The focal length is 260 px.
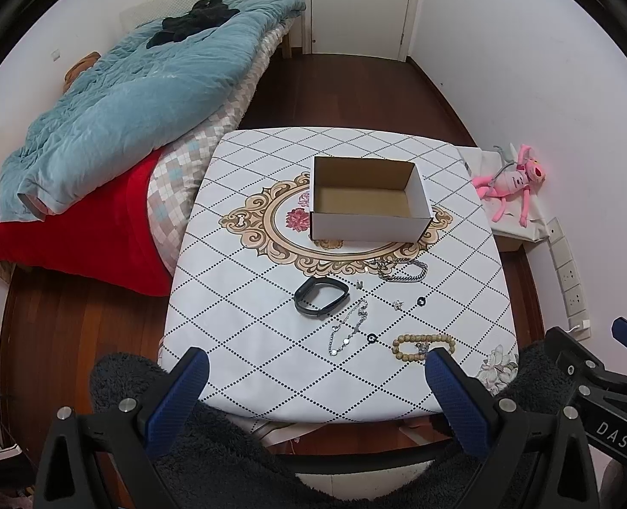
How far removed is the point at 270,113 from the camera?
4.337 feet

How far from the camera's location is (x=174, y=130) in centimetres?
45.8

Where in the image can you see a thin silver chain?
(350, 329)

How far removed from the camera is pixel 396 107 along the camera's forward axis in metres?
1.387

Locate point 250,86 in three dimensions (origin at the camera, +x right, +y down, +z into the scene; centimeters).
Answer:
(-20.5, -55.4, 71.7)

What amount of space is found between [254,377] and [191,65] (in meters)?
0.696

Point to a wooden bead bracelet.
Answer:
[423, 346]

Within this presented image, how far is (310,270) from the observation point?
0.386 metres

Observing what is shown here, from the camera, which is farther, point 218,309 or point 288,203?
point 288,203

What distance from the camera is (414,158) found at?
51.0 cm

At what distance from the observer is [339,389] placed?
305 millimetres

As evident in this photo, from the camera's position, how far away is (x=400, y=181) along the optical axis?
0.442 metres

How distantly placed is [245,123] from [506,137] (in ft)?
4.281

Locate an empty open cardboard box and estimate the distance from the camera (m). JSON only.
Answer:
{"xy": [368, 202], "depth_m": 0.444}

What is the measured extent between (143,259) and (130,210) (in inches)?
4.82

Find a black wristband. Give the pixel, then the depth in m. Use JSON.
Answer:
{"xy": [322, 296], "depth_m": 0.367}

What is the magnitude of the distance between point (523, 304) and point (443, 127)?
1.109 metres

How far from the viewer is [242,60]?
0.596 meters

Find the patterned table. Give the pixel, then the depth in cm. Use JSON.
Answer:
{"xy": [249, 324], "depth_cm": 34.6}

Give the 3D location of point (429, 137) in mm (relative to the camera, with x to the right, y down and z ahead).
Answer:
(643, -665, 1260)

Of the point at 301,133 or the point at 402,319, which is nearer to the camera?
the point at 402,319

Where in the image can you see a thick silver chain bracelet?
(403, 270)

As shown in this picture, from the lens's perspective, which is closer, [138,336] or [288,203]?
[288,203]
